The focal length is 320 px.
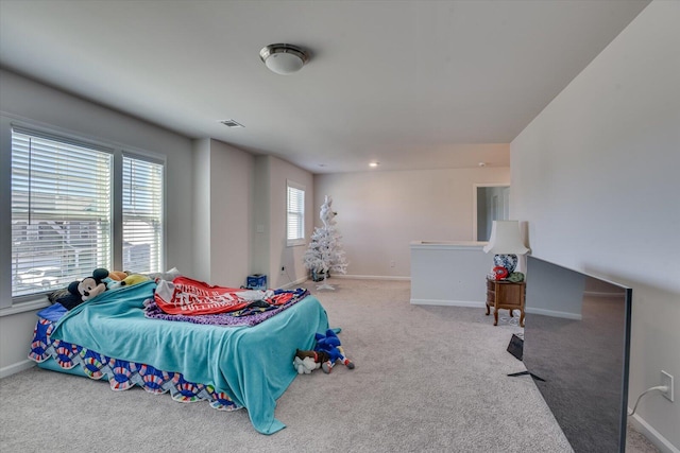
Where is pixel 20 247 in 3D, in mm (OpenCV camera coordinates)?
(-2580, 172, 2578)

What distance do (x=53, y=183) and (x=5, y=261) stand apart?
2.42 ft

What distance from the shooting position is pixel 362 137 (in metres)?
4.32

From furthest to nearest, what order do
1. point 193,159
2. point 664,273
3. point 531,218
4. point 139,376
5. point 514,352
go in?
point 193,159
point 531,218
point 514,352
point 139,376
point 664,273

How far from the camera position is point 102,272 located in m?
2.88

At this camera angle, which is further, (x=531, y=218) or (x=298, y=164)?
(x=298, y=164)

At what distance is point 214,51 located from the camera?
7.16 feet

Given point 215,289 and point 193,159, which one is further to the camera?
point 193,159

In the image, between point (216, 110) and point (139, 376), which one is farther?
point (216, 110)

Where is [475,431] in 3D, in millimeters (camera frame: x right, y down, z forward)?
(789, 1194, 1858)

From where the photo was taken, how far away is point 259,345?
2.15m

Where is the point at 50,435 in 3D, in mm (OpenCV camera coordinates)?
(-1656, 1197, 1825)

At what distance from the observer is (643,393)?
1.76 meters

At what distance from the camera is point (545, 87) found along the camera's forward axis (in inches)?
108

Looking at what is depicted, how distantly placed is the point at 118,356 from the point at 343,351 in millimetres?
1796

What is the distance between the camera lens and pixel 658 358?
167 cm

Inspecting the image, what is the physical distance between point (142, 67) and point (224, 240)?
2.68 metres

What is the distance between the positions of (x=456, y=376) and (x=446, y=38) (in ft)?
8.04

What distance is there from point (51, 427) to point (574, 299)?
3.08m

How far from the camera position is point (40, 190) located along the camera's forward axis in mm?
2705

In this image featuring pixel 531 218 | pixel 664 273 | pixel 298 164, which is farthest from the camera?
pixel 298 164

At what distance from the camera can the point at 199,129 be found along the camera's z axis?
4.00 meters

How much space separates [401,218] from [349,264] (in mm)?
1553
